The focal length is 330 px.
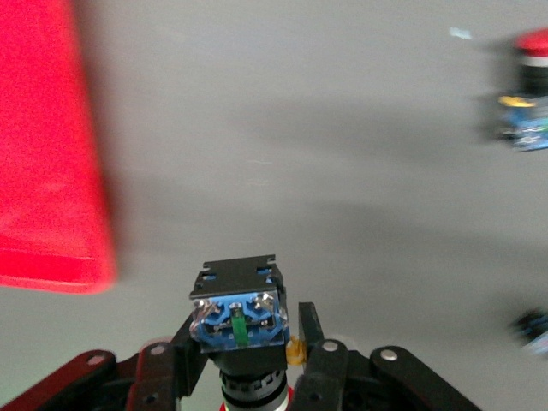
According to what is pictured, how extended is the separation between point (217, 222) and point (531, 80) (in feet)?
0.873

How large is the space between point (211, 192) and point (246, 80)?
10.2 centimetres

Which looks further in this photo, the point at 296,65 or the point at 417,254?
the point at 417,254

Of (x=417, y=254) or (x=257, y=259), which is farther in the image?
(x=417, y=254)

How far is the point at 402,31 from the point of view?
0.752 ft

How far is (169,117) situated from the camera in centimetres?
26.8

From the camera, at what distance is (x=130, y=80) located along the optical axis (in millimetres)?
255

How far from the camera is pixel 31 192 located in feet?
1.008

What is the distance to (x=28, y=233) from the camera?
1.086 ft

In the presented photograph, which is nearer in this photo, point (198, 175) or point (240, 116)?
point (240, 116)

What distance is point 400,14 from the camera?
0.737 feet

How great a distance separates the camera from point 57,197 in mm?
309

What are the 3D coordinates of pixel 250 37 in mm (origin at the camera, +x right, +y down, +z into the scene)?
(-19, -123, 236)

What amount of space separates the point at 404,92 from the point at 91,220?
28.8 cm

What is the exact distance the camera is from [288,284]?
13.77 inches

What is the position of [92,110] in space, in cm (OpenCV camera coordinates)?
(-15.0, -8.0, 26.8)

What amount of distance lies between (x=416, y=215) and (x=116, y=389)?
0.887 ft

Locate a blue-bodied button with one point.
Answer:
(241, 321)
